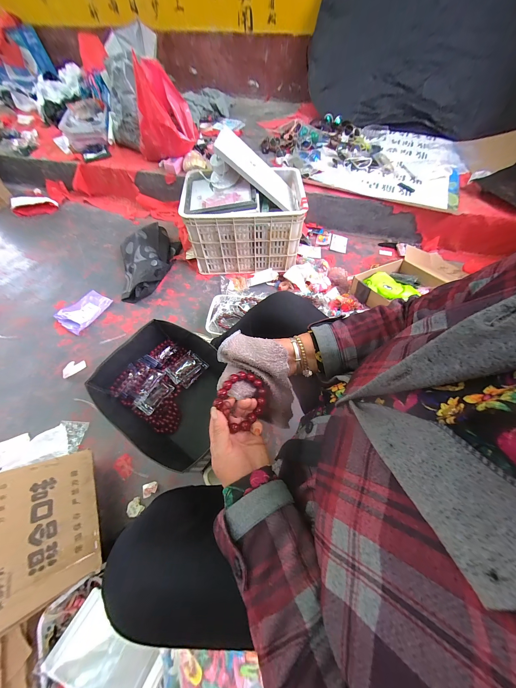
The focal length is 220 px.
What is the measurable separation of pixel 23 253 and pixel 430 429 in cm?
190.2

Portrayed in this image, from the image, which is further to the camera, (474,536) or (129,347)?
(129,347)

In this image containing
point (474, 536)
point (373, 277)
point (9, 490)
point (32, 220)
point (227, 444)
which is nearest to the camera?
point (474, 536)

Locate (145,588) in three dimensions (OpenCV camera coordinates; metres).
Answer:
(-0.142, 0.309, 0.278)

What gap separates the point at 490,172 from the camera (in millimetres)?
1148

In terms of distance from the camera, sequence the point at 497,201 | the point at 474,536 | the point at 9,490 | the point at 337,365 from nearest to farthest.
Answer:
the point at 474,536 < the point at 337,365 < the point at 9,490 < the point at 497,201

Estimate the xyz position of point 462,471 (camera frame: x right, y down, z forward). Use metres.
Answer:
(0.122, 0.076, 0.131)

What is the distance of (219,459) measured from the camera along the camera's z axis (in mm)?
275

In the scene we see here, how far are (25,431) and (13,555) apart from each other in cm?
43.5

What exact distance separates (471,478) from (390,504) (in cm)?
5.9

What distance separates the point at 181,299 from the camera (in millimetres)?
1039

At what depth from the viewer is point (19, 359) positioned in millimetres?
896

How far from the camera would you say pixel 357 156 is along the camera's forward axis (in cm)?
122.3

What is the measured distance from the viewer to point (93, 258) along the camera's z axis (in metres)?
1.20

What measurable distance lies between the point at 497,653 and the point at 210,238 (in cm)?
107.2

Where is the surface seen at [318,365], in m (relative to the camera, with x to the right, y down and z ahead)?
(0.101, 0.036, 0.368)

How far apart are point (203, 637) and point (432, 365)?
0.40m

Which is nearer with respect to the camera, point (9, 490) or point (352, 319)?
point (352, 319)

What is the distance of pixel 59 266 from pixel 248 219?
3.539 feet

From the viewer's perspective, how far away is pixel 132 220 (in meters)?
1.34

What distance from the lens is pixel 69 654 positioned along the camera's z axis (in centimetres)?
42.5

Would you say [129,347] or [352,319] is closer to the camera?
[352,319]

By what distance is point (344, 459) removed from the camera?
0.691ft
